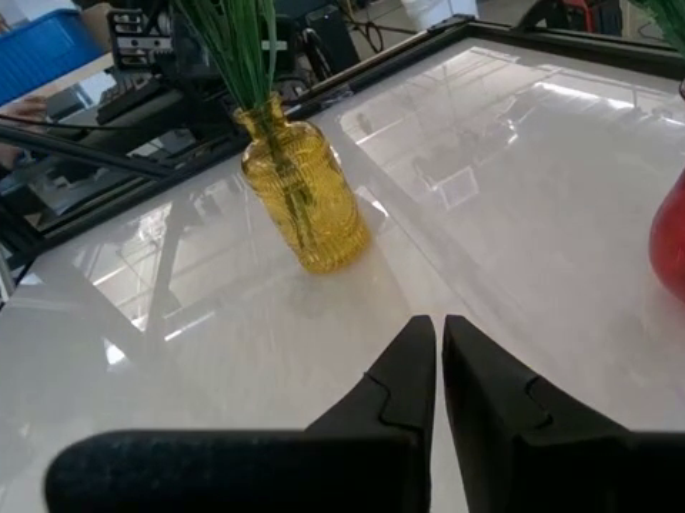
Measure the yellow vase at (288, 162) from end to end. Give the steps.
Actual size ~ 12.5 cm
Edges: (260, 107), (340, 266)
Size in the image = sqrt((340 - 260)**2 + (266 - 107)**2) = 178 px
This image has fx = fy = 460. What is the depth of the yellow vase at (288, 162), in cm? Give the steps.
Distance from the camera = focal length * actual size / size in the image = 460 * 12.5 / 178 = 32.3 cm
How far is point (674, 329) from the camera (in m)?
0.213
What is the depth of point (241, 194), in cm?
55.2
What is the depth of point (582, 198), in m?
0.310
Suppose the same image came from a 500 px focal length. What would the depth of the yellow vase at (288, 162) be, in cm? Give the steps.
Distance from the camera = focal length * actual size / size in the image = 500 * 12.5 / 178 = 35.1 cm
